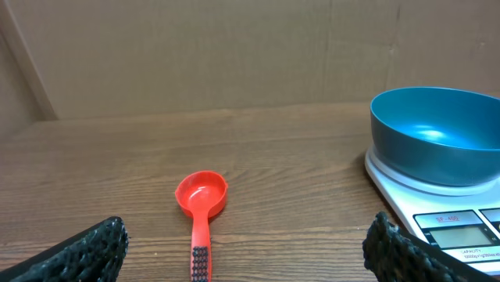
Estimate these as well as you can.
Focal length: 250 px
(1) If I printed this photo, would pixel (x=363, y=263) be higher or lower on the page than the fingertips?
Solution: lower
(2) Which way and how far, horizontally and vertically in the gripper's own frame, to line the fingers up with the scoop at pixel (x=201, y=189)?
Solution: 6.6 centimeters to the left, 13.4 centimeters down
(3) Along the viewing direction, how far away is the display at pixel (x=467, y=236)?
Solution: 25.1 centimeters
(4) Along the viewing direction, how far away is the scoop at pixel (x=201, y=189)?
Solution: 34.0 centimeters
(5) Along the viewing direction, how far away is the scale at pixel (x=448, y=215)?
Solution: 27.1 centimeters
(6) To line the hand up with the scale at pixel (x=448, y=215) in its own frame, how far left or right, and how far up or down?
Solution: 21.4 centimeters to the right, 11.8 centimeters down
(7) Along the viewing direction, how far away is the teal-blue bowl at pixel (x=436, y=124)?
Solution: 36.9 centimeters
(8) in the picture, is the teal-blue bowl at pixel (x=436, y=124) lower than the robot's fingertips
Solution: no
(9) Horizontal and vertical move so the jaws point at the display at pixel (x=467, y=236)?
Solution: 21.6 centimeters to the right, 12.3 centimeters down
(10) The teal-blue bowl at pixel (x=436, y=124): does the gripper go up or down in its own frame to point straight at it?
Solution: down
